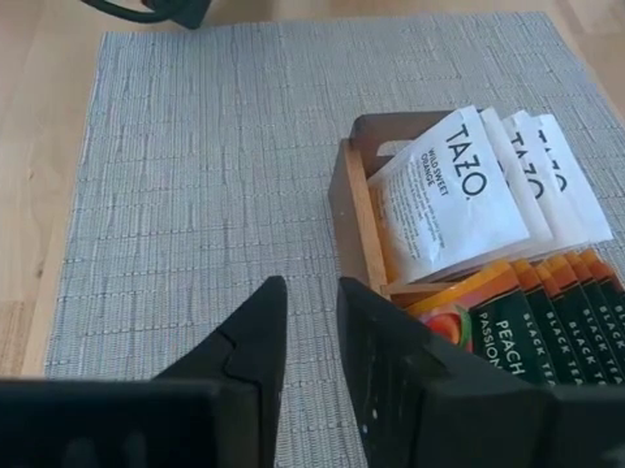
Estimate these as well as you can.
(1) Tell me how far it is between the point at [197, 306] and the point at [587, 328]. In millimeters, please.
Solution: 163 mm
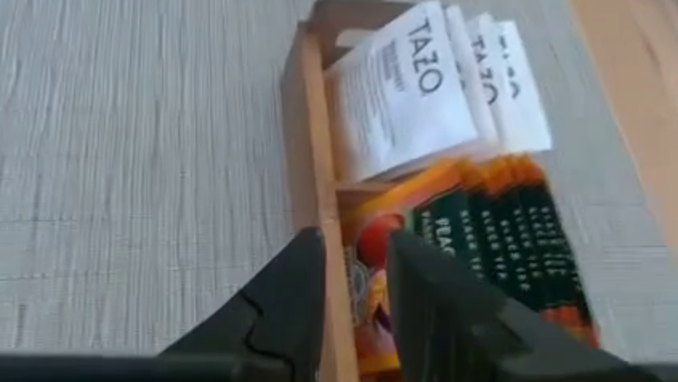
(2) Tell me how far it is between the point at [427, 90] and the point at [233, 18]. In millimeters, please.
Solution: 135 mm
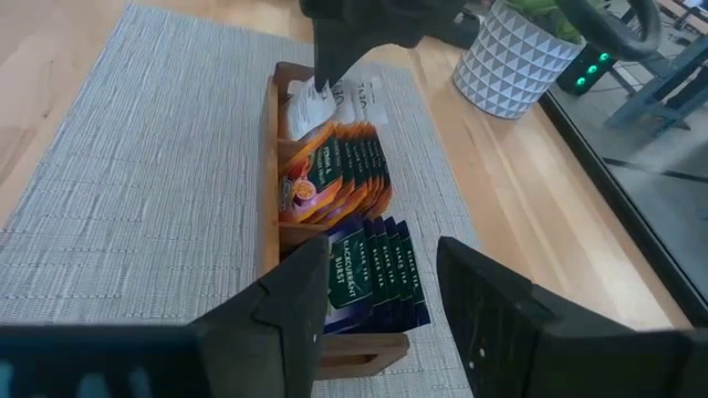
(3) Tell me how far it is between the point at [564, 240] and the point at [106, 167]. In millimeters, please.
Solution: 437 mm
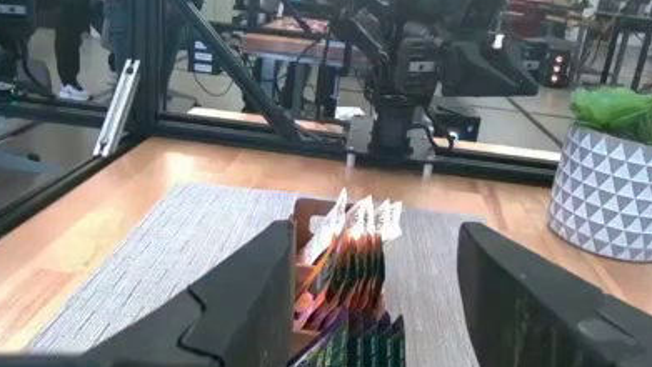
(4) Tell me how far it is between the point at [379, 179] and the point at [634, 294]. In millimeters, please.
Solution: 320 mm
